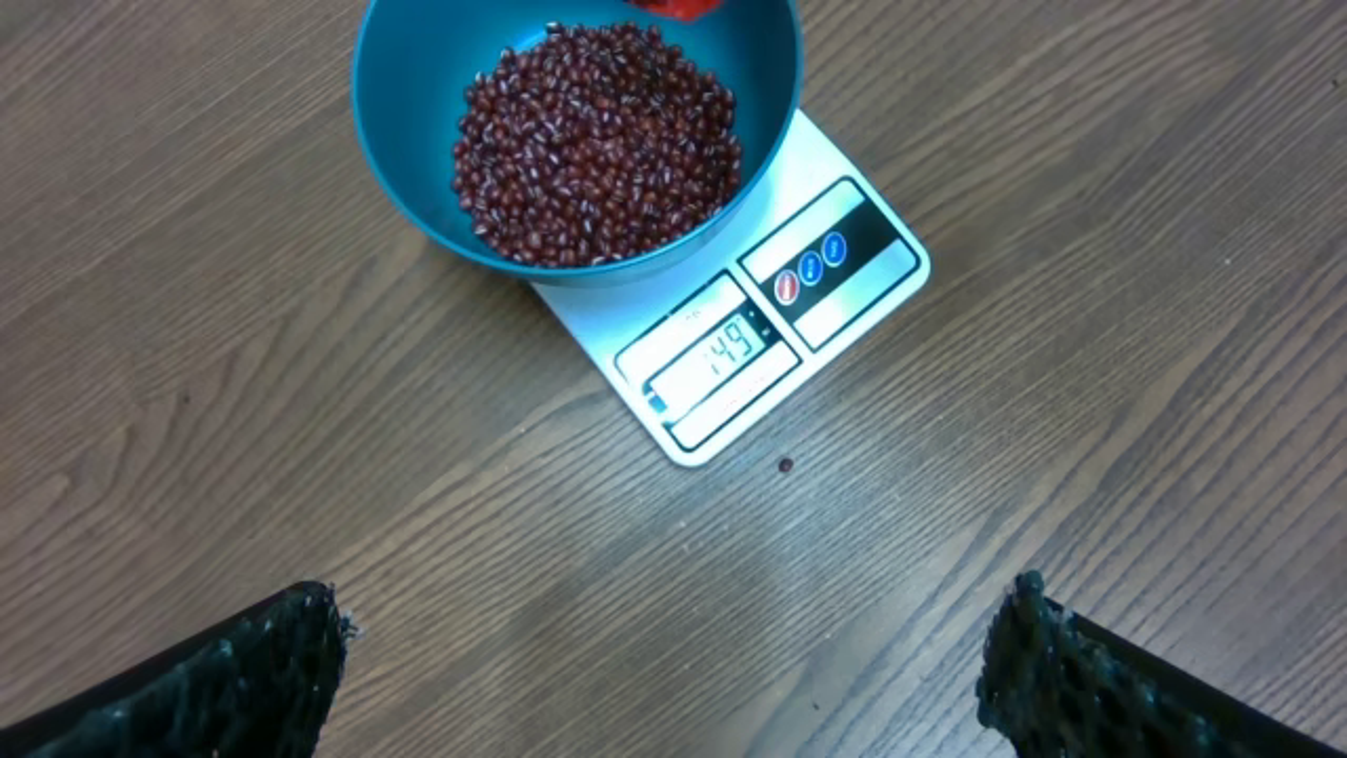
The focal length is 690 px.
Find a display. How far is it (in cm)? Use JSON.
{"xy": [731, 346], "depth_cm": 30.9}
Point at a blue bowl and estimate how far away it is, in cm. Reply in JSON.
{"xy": [432, 41], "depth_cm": 28.9}
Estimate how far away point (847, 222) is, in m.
0.316
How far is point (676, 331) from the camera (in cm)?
30.9
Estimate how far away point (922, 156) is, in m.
0.341
